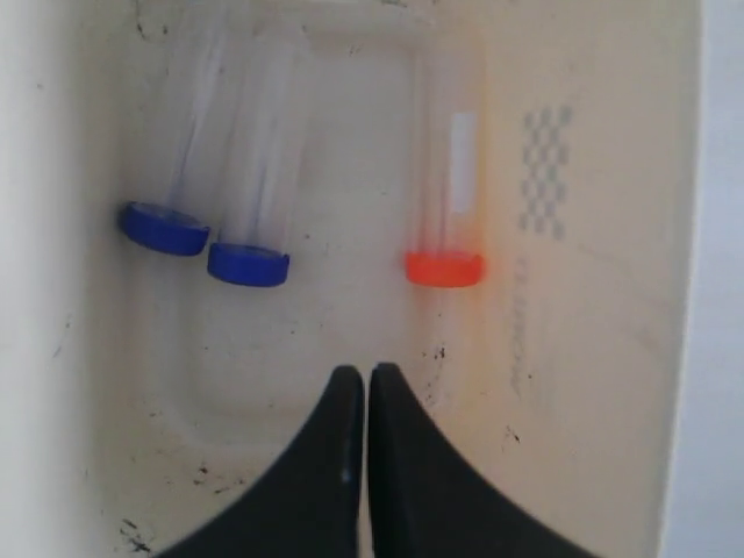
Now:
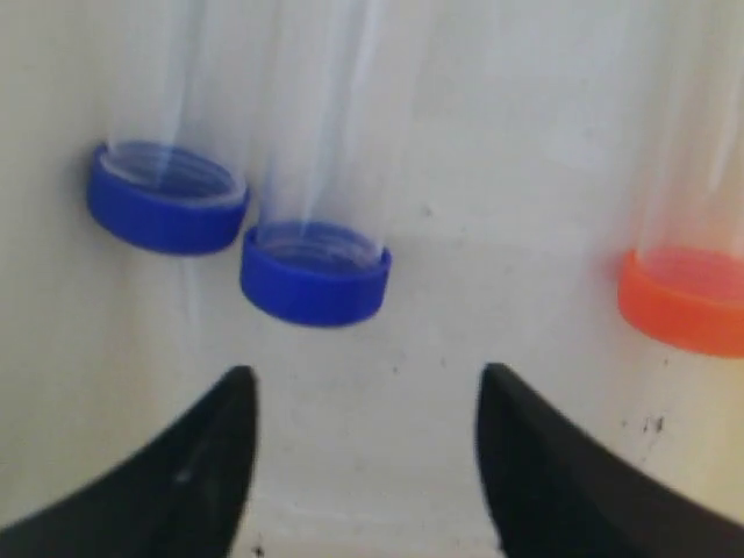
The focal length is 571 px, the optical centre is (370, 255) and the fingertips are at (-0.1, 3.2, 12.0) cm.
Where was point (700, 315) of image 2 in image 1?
[443, 268]
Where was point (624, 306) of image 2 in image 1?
[409, 274]
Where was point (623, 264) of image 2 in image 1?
[406, 257]
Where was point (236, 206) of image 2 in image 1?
[204, 230]
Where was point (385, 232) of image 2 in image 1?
[286, 244]
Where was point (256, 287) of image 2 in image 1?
[219, 265]
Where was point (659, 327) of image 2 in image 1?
[426, 278]
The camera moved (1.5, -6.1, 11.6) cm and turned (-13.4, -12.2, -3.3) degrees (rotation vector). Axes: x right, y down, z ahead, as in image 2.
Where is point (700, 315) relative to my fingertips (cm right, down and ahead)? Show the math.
Same point in image 1: (443, 268)
Lens distortion: small
Corrected for the turn = (443, 268) rotated by (13.4, 12.2, 3.3) degrees = (579, 138)
Shift in y = 138 - 315 = -177 px
Pixels from centre = 138 - 255 = -117 px
Depth = (focal length * move down - pixels from centre * move ahead) / shift = (571 * (-6.1) - (-117) * 11.6) / (-177) = (-3483.1 - (-1357.2)) / (-177) = -2125.9 / (-177) = 12.0 cm
Right of the camera = (x - centre x) * depth / focal length = (700 - 370) * 12.0 / 571 = 6.9 cm
Down from the camera = (y - centre y) * depth / focal length = (315 - 255) * 12.0 / 571 = 1.3 cm
Offset = (right, down, depth) - fingertips = (6.9, 1.3, 12.0) - (-0.1, 3.2, 12.0) = (7.0, -1.9, 0.0) cm
Between the fingers? no
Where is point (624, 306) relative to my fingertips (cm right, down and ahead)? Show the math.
Same point in image 1: (409, 274)
Lens distortion: small
Corrected for the turn = (409, 274) rotated by (13.4, 12.2, 3.3) degrees = (540, 143)
Shift in y = 143 - 306 = -163 px
Pixels from centre = 143 - 255 = -112 px
Depth = (focal length * move down - pixels from centre * move ahead) / shift = (571 * (-6.1) - (-112) * 11.6) / (-163) = (-3483.1 - (-1299.2)) / (-163) = -2183.9 / (-163) = 13.4 cm
Right of the camera = (x - centre x) * depth / focal length = (624 - 370) * 13.4 / 571 = 6.0 cm
Down from the camera = (y - centre y) * depth / focal length = (306 - 255) * 13.4 / 571 = 1.2 cm
Offset = (right, down, depth) - fingertips = (6.0, 1.2, 13.4) - (-0.1, 3.2, 12.0) = (6.1, -2.0, 1.4) cm
Between the fingers? no
